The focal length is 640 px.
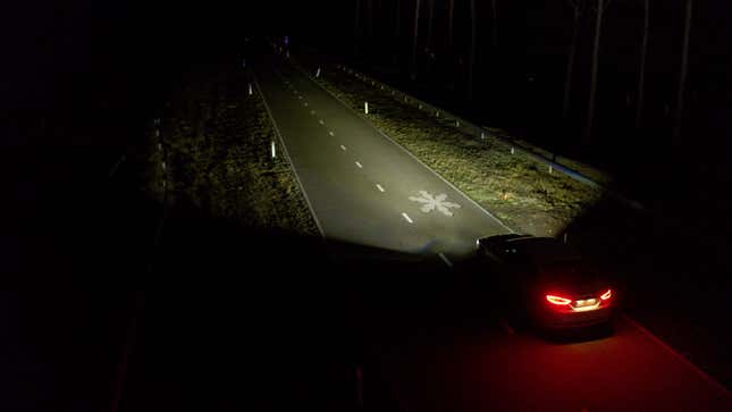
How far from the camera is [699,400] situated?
35.3ft

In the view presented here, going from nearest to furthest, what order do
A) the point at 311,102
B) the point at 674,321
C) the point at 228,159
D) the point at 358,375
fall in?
1. the point at 358,375
2. the point at 674,321
3. the point at 228,159
4. the point at 311,102

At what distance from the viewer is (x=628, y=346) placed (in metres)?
12.4

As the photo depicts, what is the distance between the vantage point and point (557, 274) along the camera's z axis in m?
12.1

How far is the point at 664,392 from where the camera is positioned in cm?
1099

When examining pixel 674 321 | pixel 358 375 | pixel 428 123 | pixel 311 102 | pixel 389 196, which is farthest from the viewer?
pixel 311 102

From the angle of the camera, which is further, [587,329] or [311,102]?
[311,102]

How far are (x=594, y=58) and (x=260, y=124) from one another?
17048 mm

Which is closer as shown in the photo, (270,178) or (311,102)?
(270,178)

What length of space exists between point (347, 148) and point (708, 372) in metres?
19.6

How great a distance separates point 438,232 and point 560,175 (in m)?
8.10

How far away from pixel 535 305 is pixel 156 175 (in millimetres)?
17947

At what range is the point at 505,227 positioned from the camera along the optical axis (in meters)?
19.3

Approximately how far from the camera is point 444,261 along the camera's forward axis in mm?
16734

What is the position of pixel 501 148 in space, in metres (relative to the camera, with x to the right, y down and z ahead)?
(6.05, -2.59, 28.61)

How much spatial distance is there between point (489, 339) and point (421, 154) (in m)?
15.8

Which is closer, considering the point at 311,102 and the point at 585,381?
the point at 585,381

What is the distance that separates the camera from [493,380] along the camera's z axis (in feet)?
37.2

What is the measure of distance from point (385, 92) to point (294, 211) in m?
24.2

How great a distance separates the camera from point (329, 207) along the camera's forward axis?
2128 centimetres

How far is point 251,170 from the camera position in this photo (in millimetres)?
26062

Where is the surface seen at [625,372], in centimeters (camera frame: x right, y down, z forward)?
(470, 302, 1154)

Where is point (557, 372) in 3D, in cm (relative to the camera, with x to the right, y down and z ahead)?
(345, 301, 1150)
